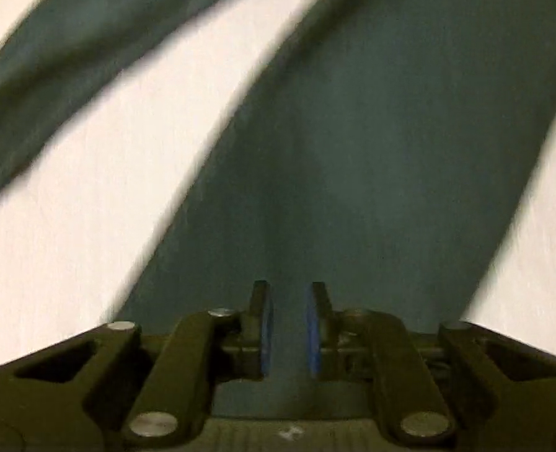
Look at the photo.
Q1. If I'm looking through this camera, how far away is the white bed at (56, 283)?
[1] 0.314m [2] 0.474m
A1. 1

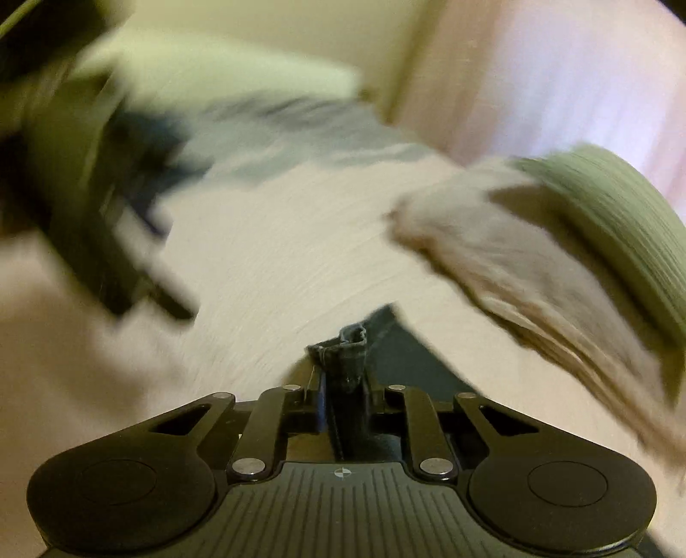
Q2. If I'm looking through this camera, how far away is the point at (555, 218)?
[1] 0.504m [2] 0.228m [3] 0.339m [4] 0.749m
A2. 3

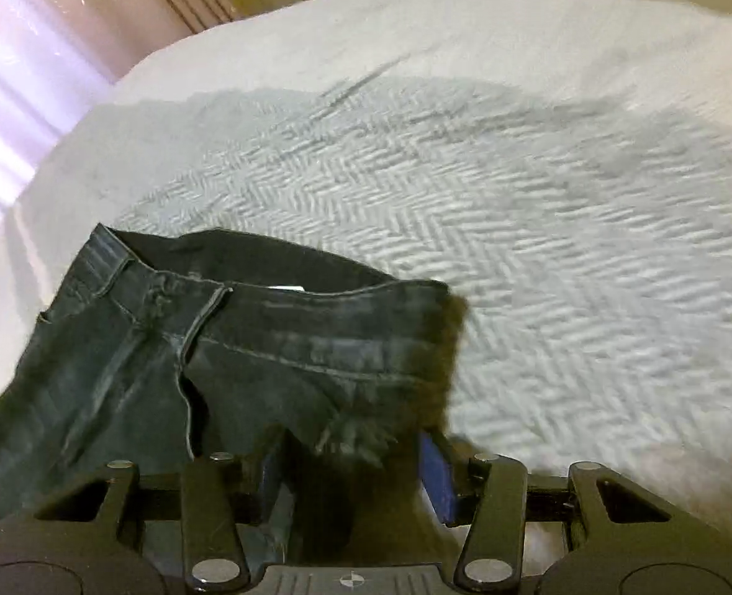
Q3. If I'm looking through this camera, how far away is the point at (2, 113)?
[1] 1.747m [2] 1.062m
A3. 2

